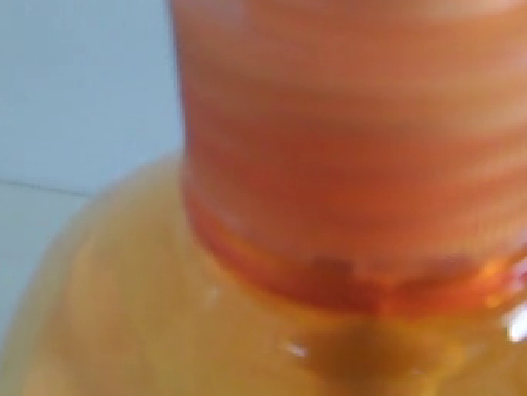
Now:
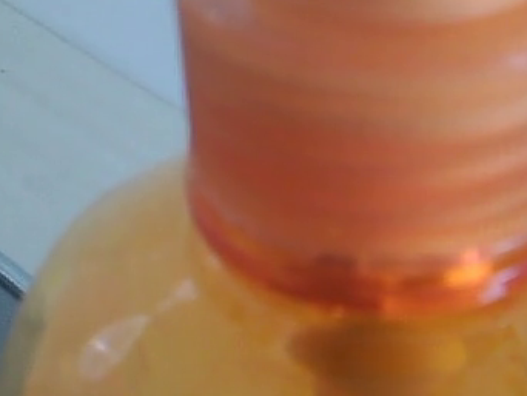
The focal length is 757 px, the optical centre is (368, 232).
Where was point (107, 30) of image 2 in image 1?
out of view
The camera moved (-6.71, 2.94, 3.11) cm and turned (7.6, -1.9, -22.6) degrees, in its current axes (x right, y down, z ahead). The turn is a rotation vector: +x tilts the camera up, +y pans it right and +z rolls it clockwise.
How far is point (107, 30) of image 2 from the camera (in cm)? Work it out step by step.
In image 1: out of view, so can't triangulate
Depth by eye ~ 44.3 cm
